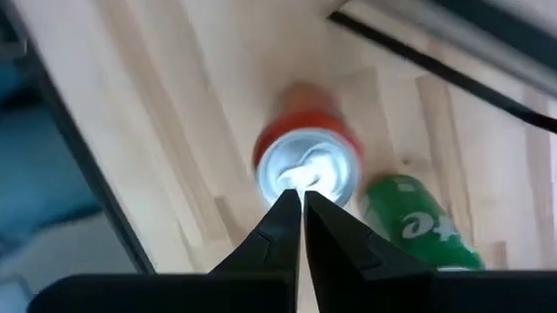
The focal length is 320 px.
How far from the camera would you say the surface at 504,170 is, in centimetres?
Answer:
Roughly 29.1cm
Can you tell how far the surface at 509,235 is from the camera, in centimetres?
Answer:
Roughly 31.4cm
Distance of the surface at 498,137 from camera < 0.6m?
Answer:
Yes
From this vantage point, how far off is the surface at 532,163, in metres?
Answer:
Roughly 0.287m
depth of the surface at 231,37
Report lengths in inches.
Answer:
Roughly 10.5in
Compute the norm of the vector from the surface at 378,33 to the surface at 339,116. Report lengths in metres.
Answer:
Roughly 0.074m
